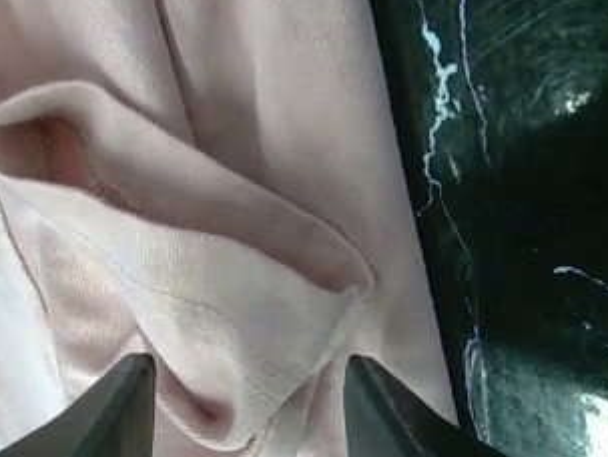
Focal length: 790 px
Operator: How far is point <295, 245> located from point <476, 169> (mm)? A rough figure will do.
Robot: 35
Operator: Q: distance between point <163, 105> and point <25, 419> (mm)? A rough figure will do.
Robot: 151
Operator: Nearer to camera: point <217, 429>, or point <25, 419>?
Robot: point <217, 429>
Operator: Depth of point <287, 425> from the viewer (mm)? A rough figure will do.
Robot: 166
